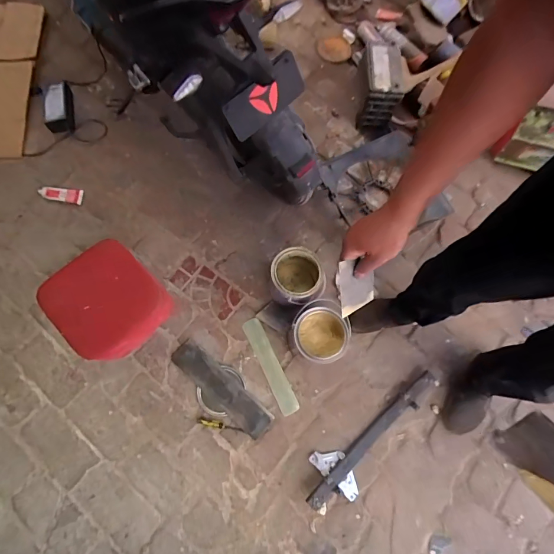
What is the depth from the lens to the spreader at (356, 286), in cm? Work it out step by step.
Edge pixels: (345, 260), (345, 318)
True size parallel to the image plane ≈ 10.1 cm
Size in pixels = 318 - 260 = 58 px
Focal length ≈ 360 px
Depth = focal length × true size / size in pixels = 360 × 10.1 / 58 = 62.7 cm
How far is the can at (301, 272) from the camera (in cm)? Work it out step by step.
Edge pixels: (297, 246), (297, 305)
True size parallel to the image plane ≈ 18.9 cm
Size in pixels = 305 - 246 = 59 px
Depth = focal length × true size / size in pixels = 360 × 18.9 / 59 = 115.3 cm
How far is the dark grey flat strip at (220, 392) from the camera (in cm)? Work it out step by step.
Edge pixels: (179, 346), (266, 431)
True size parallel to the image plane ≈ 37.3 cm
Size in pixels = √((266 - 179)² + (431 - 346)²) = 122 px
Depth = focal length × true size / size in pixels = 360 × 37.3 / 122 = 110.1 cm
